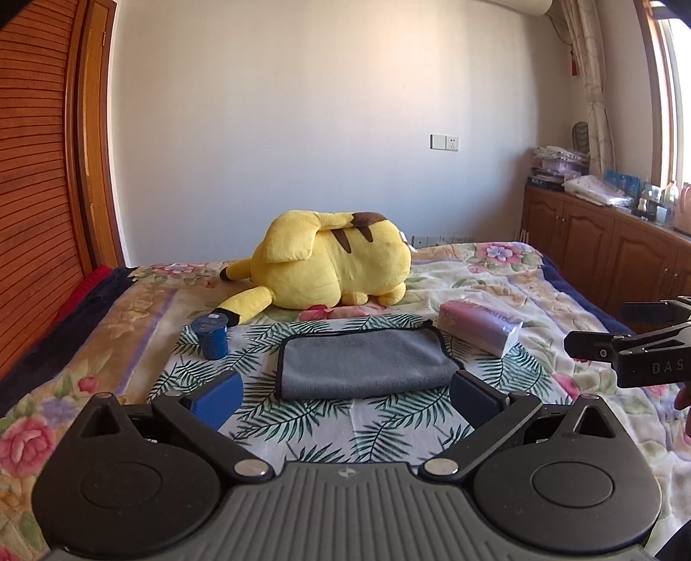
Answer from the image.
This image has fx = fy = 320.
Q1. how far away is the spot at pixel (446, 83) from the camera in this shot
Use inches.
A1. 57 in.

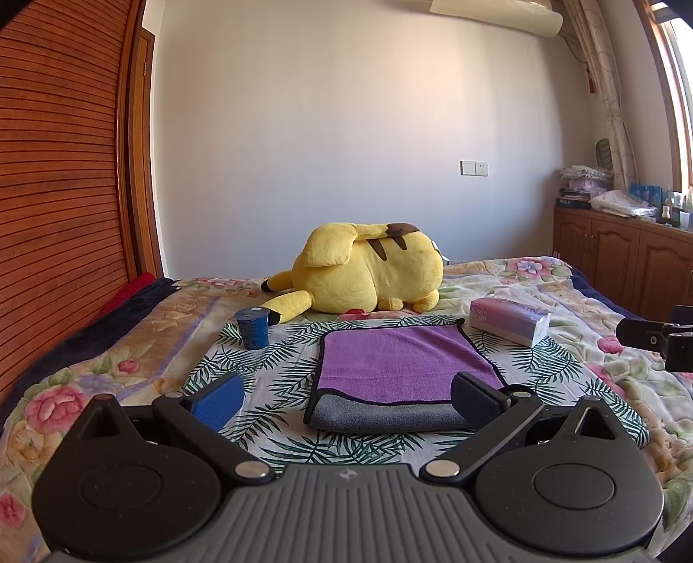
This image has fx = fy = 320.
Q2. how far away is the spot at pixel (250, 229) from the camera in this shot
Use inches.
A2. 71 in.

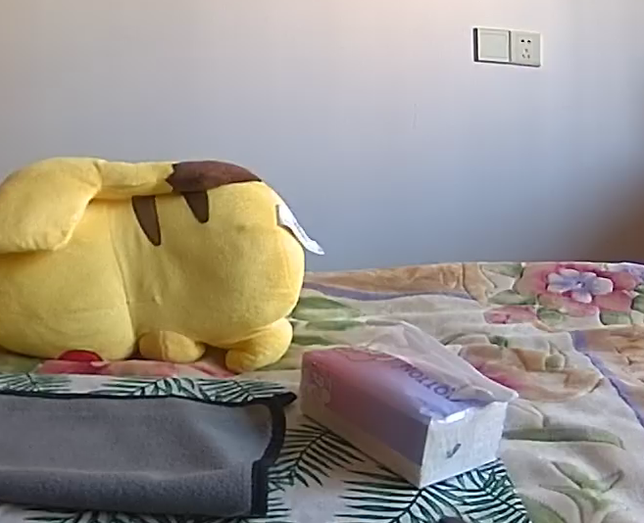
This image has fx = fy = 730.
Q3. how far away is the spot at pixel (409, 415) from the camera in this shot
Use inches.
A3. 20 in.

